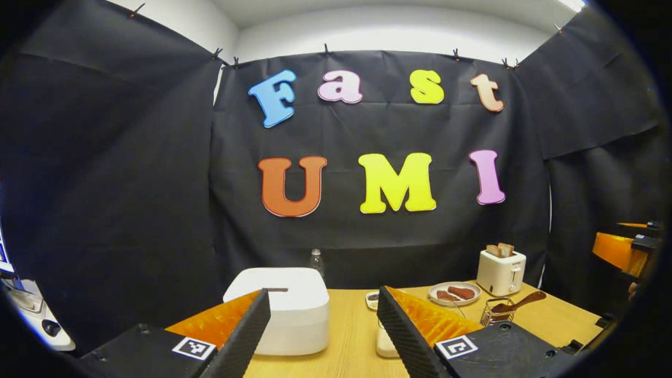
1. i need the depth for the spot at (463, 267)
Approx. 881 mm.
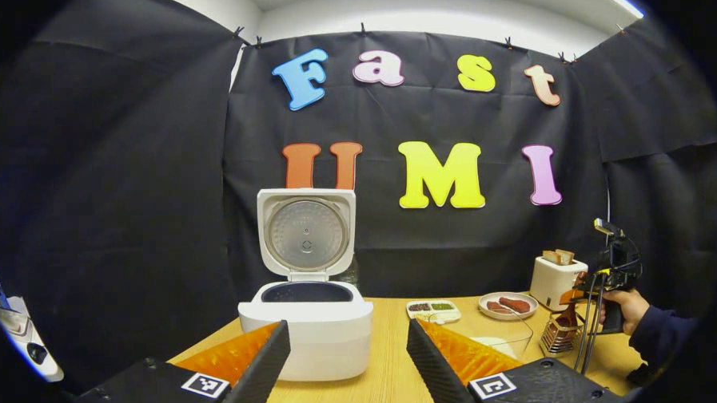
2. i need the depth for the spot at (365, 383)
Approx. 338 mm.
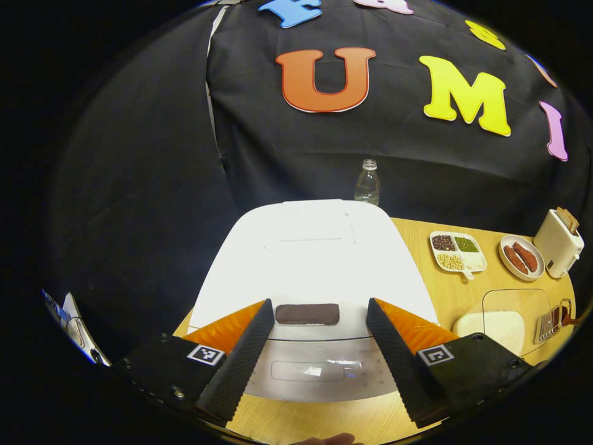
3. i need the depth for the spot at (319, 117)
Approx. 500 mm.
